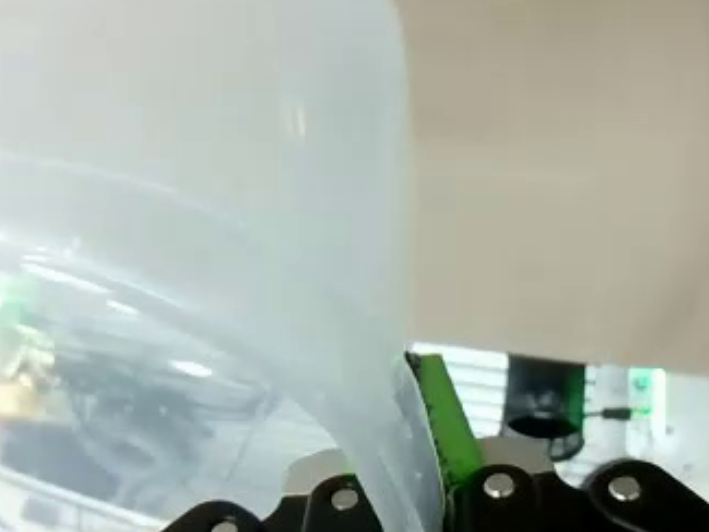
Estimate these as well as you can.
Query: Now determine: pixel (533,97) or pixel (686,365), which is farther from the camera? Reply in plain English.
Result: Pixel (686,365), it's more distant.
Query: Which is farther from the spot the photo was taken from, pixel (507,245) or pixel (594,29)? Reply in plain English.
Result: Pixel (507,245) is further.
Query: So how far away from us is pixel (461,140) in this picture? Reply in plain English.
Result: Roughly 428 mm.
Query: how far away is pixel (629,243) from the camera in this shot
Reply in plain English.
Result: It's 451 mm away.
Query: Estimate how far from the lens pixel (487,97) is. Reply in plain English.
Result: Its depth is about 403 mm.
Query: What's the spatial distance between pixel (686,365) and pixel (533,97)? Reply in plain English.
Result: Roughly 242 mm.
